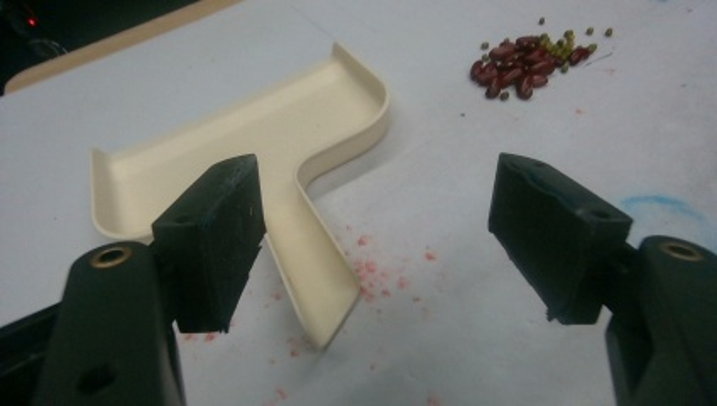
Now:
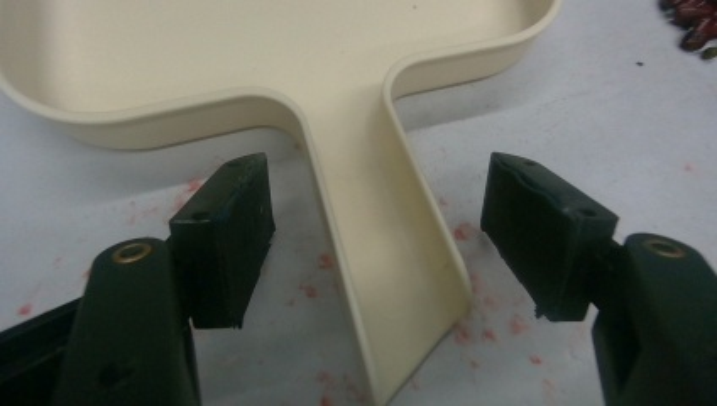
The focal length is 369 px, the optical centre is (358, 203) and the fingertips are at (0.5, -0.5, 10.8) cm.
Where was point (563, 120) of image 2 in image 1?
[418, 161]
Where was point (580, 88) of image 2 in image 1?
[427, 139]
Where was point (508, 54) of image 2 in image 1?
[373, 133]
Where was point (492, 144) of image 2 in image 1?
[376, 187]
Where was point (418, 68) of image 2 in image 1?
[315, 158]
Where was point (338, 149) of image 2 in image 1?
[282, 217]
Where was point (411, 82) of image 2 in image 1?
[315, 167]
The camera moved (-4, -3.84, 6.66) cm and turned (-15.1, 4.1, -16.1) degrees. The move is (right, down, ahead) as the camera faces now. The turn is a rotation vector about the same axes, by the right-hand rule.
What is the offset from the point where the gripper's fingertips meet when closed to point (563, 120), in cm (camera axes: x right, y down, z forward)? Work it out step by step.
In image 1: (418, 161)
Lens distortion: small
Without the rotation = (418, 161) rotated by (15.1, -4.1, 16.1) degrees = (418, 75)
Parallax in x = 418 − 563 = -145 px
Pixels from centre = 418 − 358 = 60 px
Depth = (focal length × move right − pixels from centre × move ahead) ÷ parallax = (369 × (-4) − 60 × 6.66) ÷ (-145) = (-1476 − 399.6) ÷ (-145) = -1875.6 ÷ (-145) = 12.9 cm
Right of the camera = (x − centre x) × depth ÷ focal length = (563 − 358) × 12.9 ÷ 369 = 7.2 cm
Down from the camera = (y − centre y) × depth ÷ focal length = (120 − 203) × 12.9 ÷ 369 = -2.9 cm
From the fingertips = (right, down, depth) − fingertips = (7.2, -2.9, 12.9) − (0.5, -0.5, 10.8) = (6.7, -2.4, 2.1) cm
Between the fingers? no
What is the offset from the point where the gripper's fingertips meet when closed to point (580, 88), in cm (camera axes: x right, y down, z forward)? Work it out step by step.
In image 1: (427, 139)
Lens distortion: small
Without the rotation = (427, 139) rotated by (15.1, -4.1, 16.1) degrees = (435, 55)
Parallax in x = 435 − 580 = -145 px
Pixels from centre = 435 − 358 = 77 px
Depth = (focal length × move right − pixels from centre × move ahead) ÷ parallax = (369 × (-4) − 77 × 6.66) ÷ (-145) = (-1476 − 512.82) ÷ (-145) = -1988.82 ÷ (-145) = 13.7 cm
Right of the camera = (x − centre x) × depth ÷ focal length = (580 − 358) × 13.7 ÷ 369 = 8.2 cm
Down from the camera = (y − centre y) × depth ÷ focal length = (88 − 203) × 13.7 ÷ 369 = -4.3 cm
From the fingertips = (right, down, depth) − fingertips = (8.2, -4.3, 13.7) − (0.5, -0.5, 10.8) = (7.7, -3.8, 2.9) cm
Between the fingers? no
